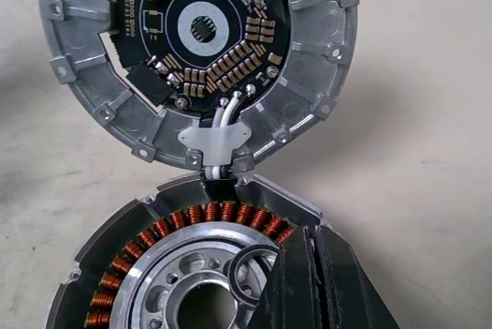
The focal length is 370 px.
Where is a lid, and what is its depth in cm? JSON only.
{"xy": [217, 59], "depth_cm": 11.4}
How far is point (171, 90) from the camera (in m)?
0.116
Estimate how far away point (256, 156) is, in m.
0.123
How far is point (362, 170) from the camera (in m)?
0.149
